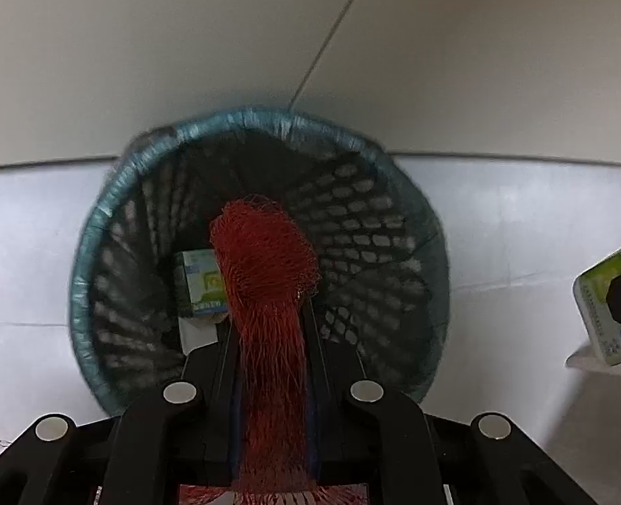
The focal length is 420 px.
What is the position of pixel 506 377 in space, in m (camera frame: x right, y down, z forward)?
(0.340, 0.218, 0.638)

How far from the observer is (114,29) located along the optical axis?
187 mm

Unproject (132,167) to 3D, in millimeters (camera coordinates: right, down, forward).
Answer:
(-120, -56, 257)

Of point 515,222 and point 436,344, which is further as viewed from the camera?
point 515,222

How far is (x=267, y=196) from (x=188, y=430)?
0.364 meters

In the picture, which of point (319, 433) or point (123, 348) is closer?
point (319, 433)

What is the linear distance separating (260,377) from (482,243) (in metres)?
0.613

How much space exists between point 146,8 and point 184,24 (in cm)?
2.6

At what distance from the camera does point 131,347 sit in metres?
0.315

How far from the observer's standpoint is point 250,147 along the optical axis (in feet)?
1.035

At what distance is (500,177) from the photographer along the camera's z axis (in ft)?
2.166

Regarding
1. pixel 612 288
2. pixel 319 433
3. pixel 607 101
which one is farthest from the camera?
pixel 607 101

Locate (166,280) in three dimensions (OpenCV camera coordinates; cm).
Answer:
(-16.4, 3.4, 45.6)

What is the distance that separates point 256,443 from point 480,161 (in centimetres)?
66.0

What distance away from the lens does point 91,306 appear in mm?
247

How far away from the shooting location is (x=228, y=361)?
9.0cm

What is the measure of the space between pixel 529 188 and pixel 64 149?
0.727m

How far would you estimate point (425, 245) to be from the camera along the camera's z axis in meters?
0.318

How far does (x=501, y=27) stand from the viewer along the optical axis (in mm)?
221

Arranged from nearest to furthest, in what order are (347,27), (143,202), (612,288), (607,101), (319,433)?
(319,433) < (612,288) < (347,27) < (143,202) < (607,101)

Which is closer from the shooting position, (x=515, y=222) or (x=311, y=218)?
(x=311, y=218)

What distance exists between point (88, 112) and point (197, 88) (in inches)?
3.69

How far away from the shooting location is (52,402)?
442mm
